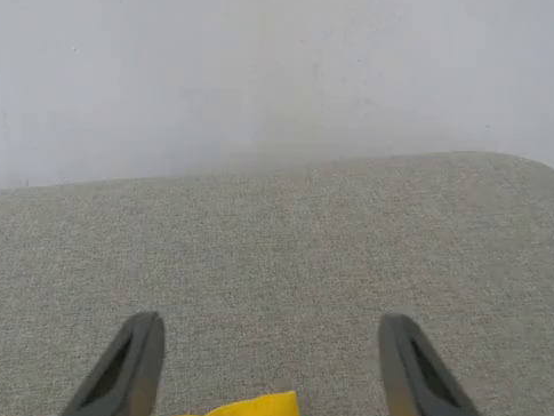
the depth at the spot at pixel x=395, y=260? About 32.3 centimetres.
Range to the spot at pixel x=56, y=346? Close to 26.4 centimetres.
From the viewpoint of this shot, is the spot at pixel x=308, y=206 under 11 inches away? no
